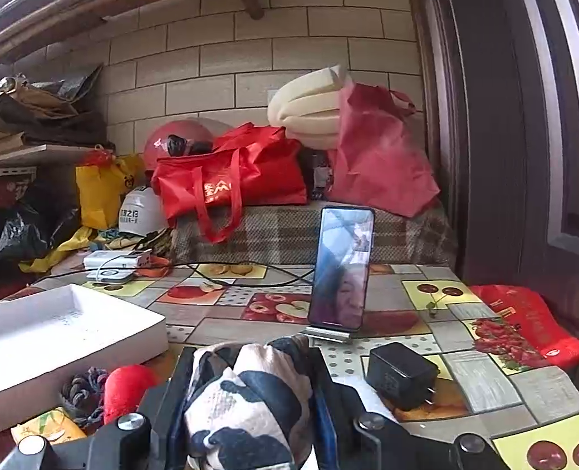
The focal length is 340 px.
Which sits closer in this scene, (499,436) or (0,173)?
(499,436)

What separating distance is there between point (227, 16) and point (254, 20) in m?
0.105

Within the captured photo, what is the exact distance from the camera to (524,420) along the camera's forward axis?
220mm

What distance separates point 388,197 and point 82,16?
4.384ft

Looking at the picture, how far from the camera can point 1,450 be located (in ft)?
0.525

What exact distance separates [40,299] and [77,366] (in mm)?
256

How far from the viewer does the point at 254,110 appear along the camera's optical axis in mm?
1159

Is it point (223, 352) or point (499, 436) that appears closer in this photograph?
point (223, 352)

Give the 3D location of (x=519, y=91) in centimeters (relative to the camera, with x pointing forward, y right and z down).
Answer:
(69.8, 61.1, -38.8)

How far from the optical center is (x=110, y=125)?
3.981 feet

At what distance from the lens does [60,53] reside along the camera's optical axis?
1.186m

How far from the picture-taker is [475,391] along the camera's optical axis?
0.278 meters

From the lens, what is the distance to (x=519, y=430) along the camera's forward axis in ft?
0.690

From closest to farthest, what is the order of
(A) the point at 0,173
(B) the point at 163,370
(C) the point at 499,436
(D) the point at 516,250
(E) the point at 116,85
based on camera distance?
(C) the point at 499,436 < (B) the point at 163,370 < (D) the point at 516,250 < (A) the point at 0,173 < (E) the point at 116,85

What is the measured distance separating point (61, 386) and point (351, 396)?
0.286 meters

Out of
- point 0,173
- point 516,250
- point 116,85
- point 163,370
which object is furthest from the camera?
point 116,85

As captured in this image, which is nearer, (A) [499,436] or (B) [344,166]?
(A) [499,436]

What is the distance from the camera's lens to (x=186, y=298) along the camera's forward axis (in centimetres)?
55.6

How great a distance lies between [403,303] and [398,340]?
0.123 metres

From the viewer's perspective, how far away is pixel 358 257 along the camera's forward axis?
0.431 m

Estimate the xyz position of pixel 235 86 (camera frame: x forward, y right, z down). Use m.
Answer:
(1.152, -0.183, -0.541)

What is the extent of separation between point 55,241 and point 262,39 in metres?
1.022

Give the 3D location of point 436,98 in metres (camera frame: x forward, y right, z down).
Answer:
(0.887, 0.436, -0.403)
